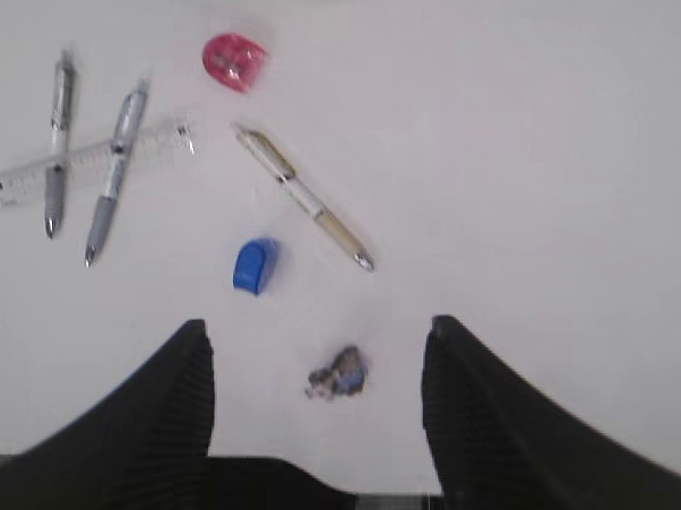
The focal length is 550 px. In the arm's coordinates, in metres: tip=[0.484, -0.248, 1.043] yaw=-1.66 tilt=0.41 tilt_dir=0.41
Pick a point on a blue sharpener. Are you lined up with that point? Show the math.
Blue sharpener: at (257, 256)
Where the gripper would land: (386, 228)
Offset right in the picture ≈ -0.081 m
Offset up in the picture ≈ -0.016 m
Picture right, in the arm's axes = (cos(yaw), sin(yaw)) = (cos(-1.66), sin(-1.66)) = (-0.089, -0.996)
Picture up, in the arm's axes = (-sin(yaw), cos(yaw)) = (0.996, -0.089)
Move = offset right * picture right + offset up * picture up = -0.081 * (-0.089, -0.996) + (-0.016) * (0.996, -0.089) = (-0.009, 0.082) m
New position = tip + move = (0.484, -0.248) + (-0.009, 0.082) = (0.475, -0.166) m
Length of the move = sqrt((-0.009)^2 + 0.082^2) = 0.082 m
Lined up (within 0.02 m)? 0.082 >= 0.02, so no
